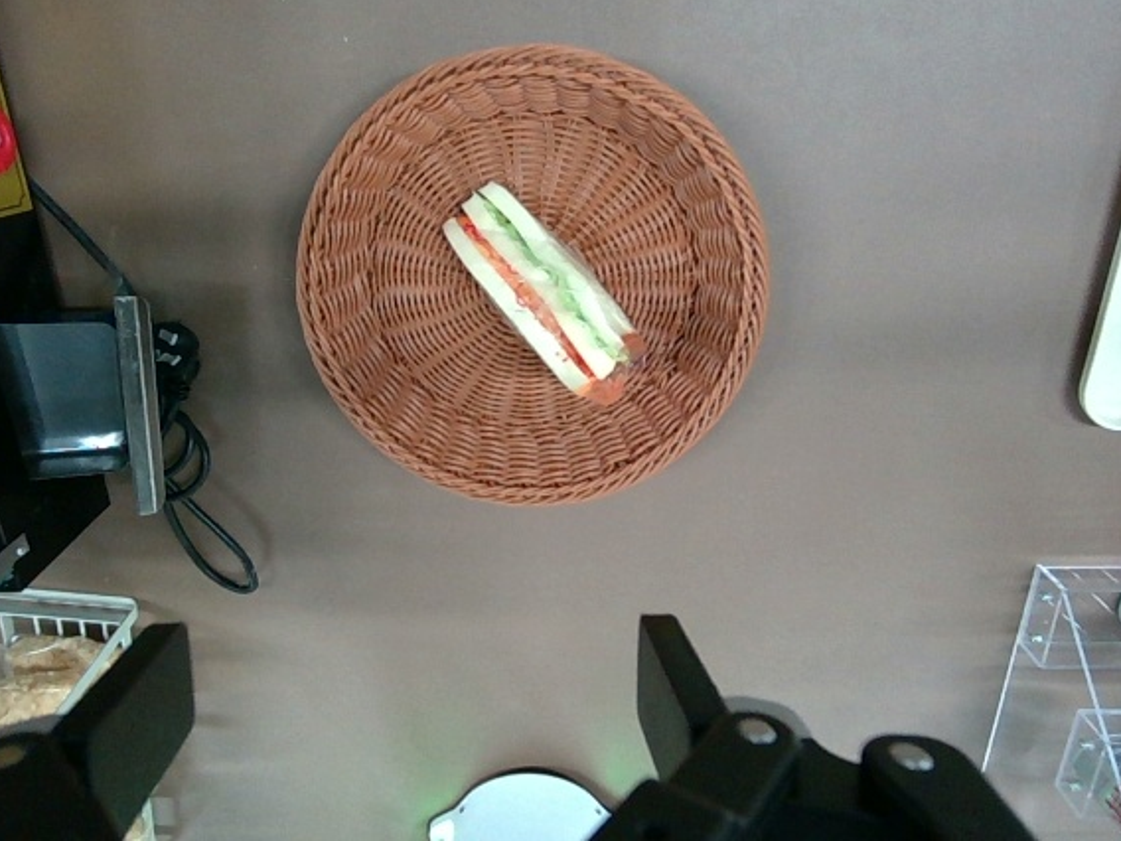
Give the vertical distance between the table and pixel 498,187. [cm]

Its height is 4 cm.

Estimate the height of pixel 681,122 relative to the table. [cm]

It's 6 cm up.

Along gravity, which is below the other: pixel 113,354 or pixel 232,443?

It's pixel 232,443.

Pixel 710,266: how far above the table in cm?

It's 3 cm up.

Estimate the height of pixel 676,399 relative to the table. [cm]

It's 4 cm up.

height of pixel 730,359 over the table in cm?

It's 6 cm up.

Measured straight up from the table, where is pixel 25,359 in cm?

It's 7 cm up.

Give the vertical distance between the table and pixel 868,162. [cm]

Its height is 0 cm.

